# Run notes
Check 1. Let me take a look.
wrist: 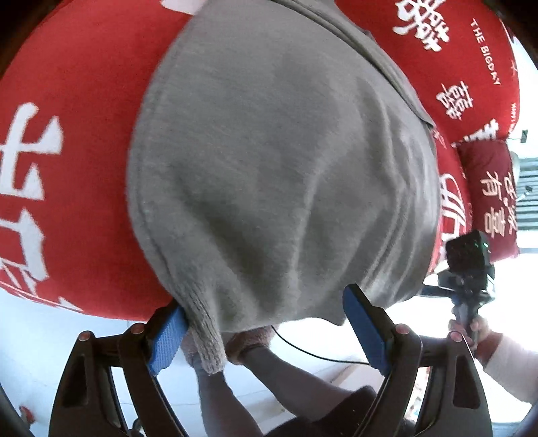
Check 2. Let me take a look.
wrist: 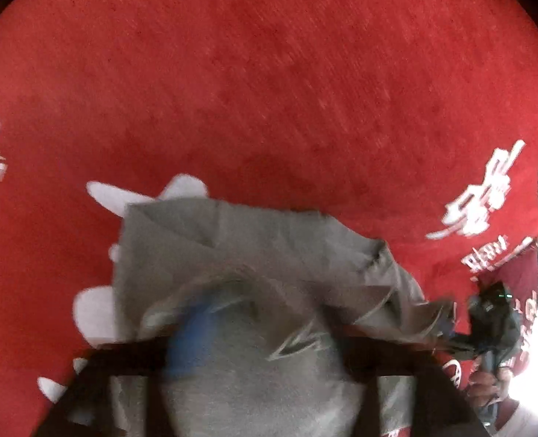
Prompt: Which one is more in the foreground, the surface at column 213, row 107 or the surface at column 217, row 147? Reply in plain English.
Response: That would be the surface at column 213, row 107.

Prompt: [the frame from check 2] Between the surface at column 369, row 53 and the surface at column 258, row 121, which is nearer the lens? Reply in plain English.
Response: Going with the surface at column 369, row 53.

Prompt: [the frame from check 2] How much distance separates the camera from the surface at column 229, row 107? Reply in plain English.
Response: About 13.6 centimetres.

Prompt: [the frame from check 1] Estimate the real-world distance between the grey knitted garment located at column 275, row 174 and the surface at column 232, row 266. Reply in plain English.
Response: Roughly 6.3 centimetres.

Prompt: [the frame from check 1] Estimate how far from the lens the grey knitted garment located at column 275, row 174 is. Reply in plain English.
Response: It's 12.6 centimetres away.

